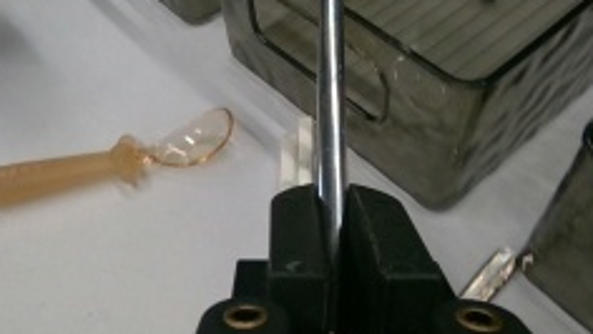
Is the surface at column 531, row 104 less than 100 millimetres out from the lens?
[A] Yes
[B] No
B
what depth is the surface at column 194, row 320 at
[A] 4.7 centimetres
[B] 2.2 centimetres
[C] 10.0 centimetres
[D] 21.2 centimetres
D
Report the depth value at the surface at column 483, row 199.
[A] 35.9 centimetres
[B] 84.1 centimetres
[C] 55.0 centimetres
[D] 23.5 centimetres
D
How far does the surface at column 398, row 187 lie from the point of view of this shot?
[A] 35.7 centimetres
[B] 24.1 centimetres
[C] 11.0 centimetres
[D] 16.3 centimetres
B
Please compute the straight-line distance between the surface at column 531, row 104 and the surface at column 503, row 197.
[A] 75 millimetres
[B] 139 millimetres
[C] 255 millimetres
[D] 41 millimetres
D
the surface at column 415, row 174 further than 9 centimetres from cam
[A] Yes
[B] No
A
